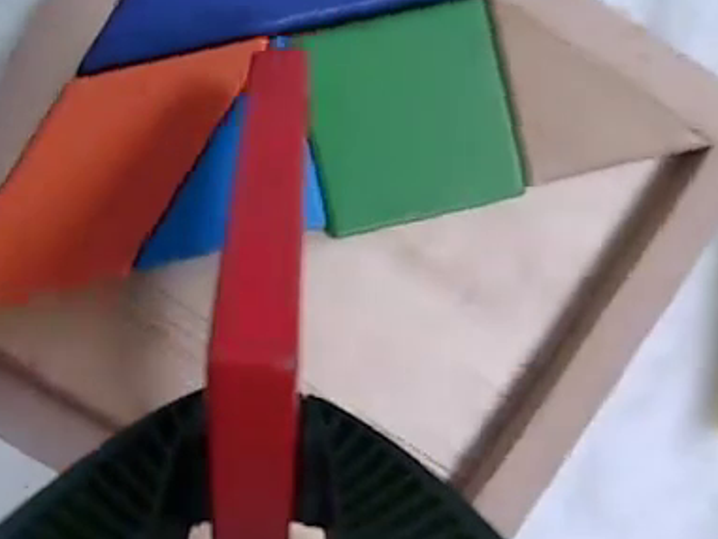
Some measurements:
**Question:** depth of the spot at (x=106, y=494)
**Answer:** 3.8 in.

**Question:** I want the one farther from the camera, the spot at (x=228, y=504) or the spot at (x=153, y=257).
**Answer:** The spot at (x=153, y=257).

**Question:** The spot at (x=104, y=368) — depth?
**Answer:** 6.0 in.

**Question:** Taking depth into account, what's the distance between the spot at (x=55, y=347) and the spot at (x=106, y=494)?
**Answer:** 2.4 in.

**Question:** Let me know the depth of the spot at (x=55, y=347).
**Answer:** 6.0 in.

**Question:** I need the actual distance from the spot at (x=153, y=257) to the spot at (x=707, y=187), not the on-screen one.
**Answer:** 4.1 in.

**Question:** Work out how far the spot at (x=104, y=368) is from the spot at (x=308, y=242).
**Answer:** 1.7 in.

